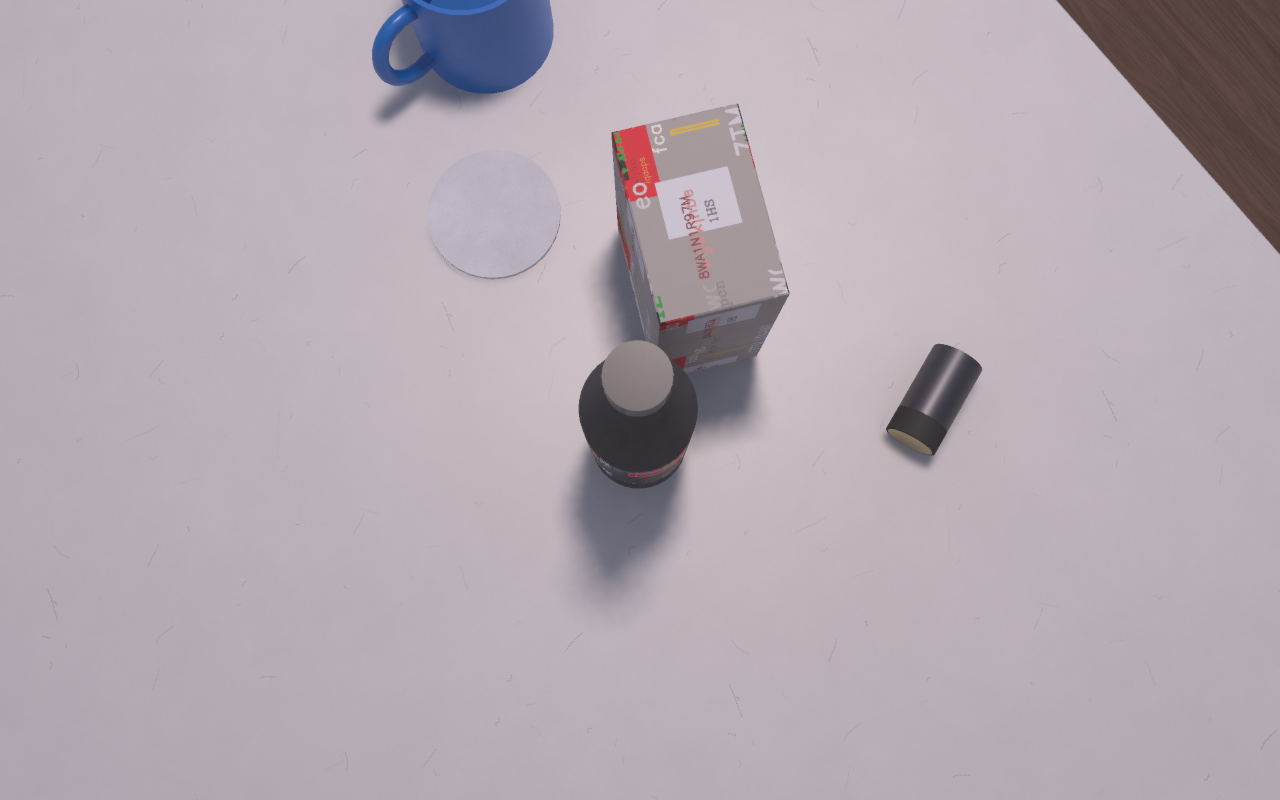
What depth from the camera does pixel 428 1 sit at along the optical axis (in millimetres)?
724

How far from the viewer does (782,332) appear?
2.287 feet

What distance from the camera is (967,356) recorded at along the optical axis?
66.1 centimetres

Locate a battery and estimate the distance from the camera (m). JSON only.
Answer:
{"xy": [934, 399], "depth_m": 0.657}

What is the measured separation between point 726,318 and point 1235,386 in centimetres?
35.8

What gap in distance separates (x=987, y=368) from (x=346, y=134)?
1.444 ft

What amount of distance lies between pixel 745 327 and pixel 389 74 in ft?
0.894

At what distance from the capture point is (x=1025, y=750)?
25.87 inches

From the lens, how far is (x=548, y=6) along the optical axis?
27.14 inches

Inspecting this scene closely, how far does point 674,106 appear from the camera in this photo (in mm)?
721

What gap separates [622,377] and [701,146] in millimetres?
153

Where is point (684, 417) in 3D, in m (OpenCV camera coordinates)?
(0.022, 0.008, 0.531)

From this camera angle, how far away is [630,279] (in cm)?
70.1

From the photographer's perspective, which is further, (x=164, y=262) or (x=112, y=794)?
(x=164, y=262)

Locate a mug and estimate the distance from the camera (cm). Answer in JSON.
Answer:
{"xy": [469, 42], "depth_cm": 65.2}

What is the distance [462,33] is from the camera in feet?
2.104

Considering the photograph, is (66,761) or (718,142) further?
(66,761)

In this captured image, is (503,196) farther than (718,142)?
Yes

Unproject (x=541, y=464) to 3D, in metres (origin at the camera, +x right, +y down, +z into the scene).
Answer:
(-0.061, 0.040, 0.684)
